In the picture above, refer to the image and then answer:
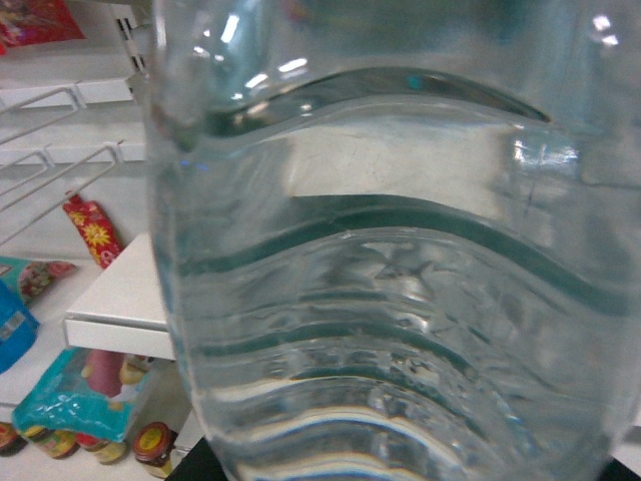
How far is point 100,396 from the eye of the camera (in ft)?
1.823

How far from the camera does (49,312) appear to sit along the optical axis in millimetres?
762

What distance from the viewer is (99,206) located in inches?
30.08

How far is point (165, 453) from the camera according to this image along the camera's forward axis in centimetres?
72.4

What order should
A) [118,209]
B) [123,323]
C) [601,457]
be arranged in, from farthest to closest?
[118,209], [123,323], [601,457]

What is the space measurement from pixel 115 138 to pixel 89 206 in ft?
0.602

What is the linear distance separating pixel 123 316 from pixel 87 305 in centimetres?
5.3

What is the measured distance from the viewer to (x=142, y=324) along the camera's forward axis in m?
0.380

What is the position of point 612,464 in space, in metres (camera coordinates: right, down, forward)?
(0.059, 0.044, 0.082)

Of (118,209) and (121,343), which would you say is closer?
(121,343)

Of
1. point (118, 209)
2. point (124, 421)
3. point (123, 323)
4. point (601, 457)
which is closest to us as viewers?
point (601, 457)

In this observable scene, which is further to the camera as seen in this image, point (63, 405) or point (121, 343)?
point (63, 405)

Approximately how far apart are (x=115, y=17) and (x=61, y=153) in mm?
254

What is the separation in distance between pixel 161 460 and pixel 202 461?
78.0cm

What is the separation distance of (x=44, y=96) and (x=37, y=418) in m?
0.459

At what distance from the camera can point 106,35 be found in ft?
1.819

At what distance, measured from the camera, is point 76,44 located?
22.37 inches

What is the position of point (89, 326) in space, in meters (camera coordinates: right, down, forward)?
(-0.233, 0.074, 0.393)

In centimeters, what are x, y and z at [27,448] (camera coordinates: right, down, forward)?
(-60.0, 39.7, 80.4)

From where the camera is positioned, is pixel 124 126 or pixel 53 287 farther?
pixel 53 287

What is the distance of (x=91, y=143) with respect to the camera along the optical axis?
66.0 centimetres

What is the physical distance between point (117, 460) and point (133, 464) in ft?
0.119

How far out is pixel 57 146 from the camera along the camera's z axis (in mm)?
666
